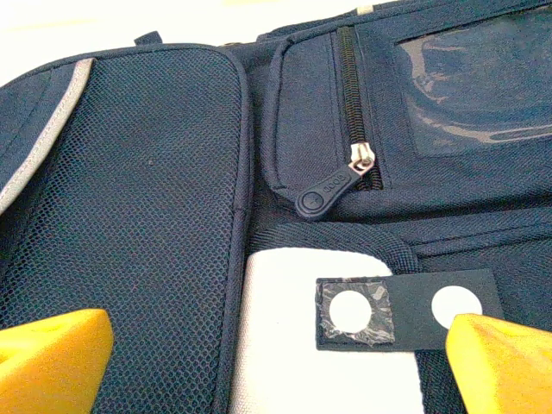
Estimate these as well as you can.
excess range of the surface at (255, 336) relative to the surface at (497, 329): 3.9 centimetres
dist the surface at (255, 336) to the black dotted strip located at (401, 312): 5.1 centimetres
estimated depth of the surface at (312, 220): 14.0 centimetres
